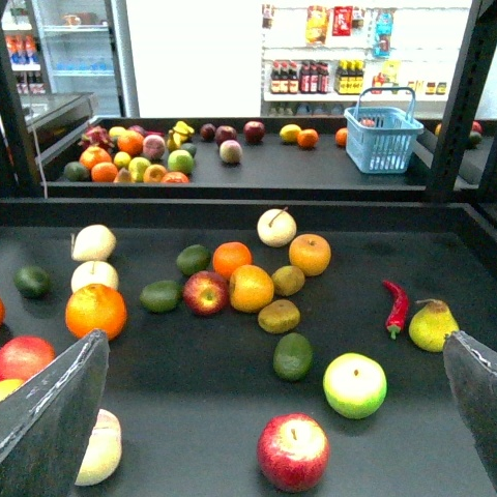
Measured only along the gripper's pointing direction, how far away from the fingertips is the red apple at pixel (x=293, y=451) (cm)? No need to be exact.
Approx. 20 centimetres.

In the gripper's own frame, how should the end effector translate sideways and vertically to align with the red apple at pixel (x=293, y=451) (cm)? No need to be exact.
Move the gripper 5 centimetres right and 34 centimetres down.

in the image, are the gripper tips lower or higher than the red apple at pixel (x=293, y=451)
In the image, the gripper tips appear higher than the red apple at pixel (x=293, y=451).

